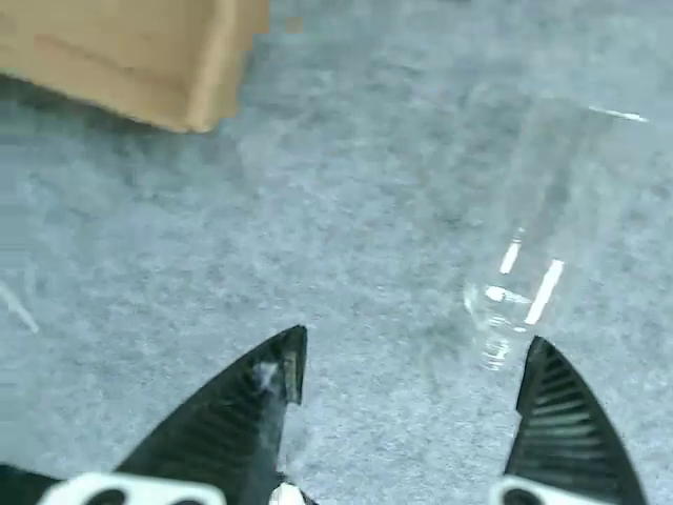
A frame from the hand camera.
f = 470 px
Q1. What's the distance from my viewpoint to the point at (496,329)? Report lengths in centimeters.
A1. The distance between the lens and the point at (496,329) is 22.2 centimeters.

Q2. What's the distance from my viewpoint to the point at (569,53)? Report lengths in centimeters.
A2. The distance between the lens and the point at (569,53) is 17.3 centimeters.

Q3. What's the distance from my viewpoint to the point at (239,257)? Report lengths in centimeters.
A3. The distance between the lens and the point at (239,257) is 21.1 centimeters.

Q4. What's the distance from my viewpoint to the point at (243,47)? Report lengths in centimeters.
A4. The distance between the lens and the point at (243,47) is 17.5 centimeters.

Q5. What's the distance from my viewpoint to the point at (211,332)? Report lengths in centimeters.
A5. The distance between the lens and the point at (211,332) is 22.9 centimeters.

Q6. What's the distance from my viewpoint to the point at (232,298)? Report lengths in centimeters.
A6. The distance between the lens and the point at (232,298) is 22.0 centimeters.

